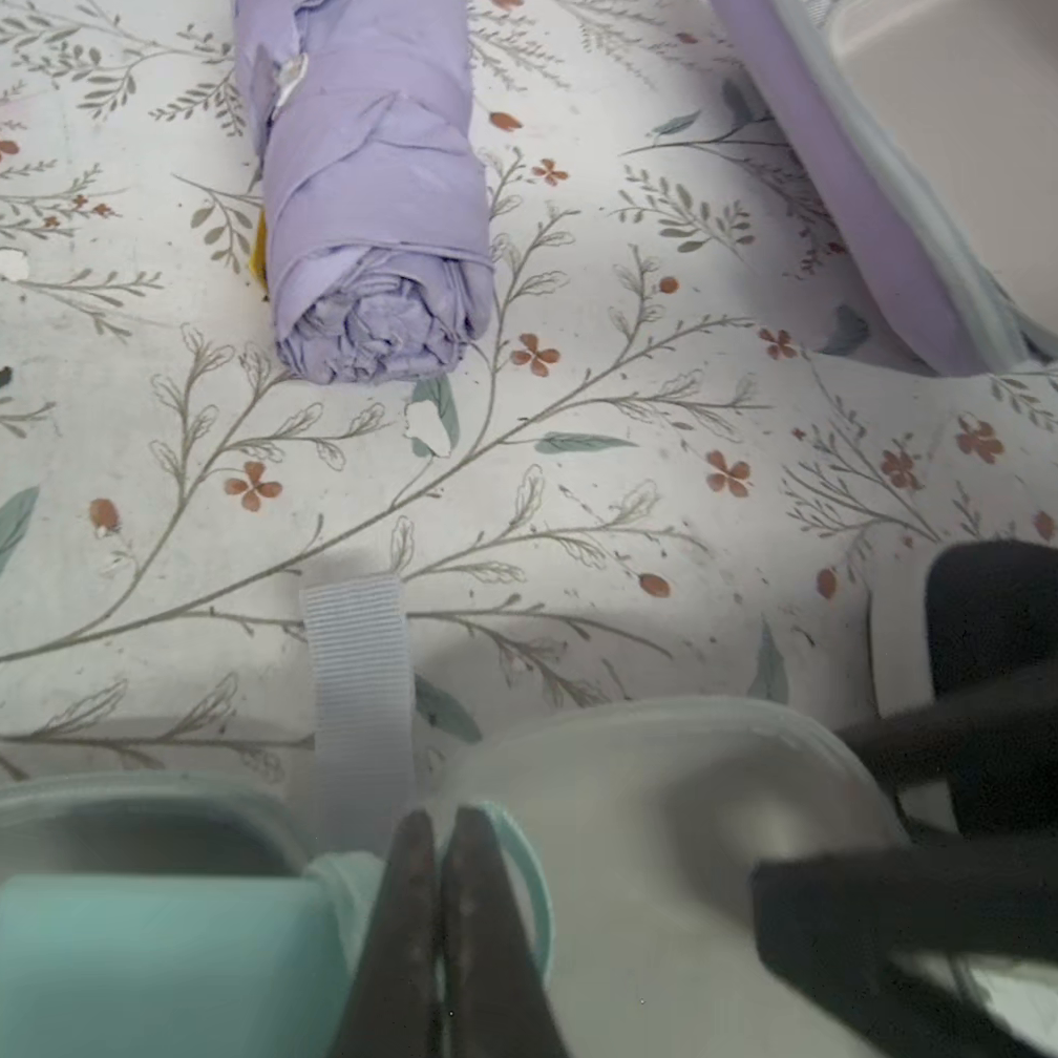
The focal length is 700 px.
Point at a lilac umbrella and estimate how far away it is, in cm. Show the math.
Position in the image: (352, 2)
Edge pixels: (251, 115), (471, 92)
Apparent size = √((471 - 251)² + (115 - 92)²) = 221 px
Actual size ≈ 5.8 cm
Depth = focal length · actual size / apparent size = 700 · 5.8 / 221 = 18.4 cm
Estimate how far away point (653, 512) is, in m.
0.181
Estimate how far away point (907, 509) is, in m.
0.197
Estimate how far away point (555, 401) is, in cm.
19.2
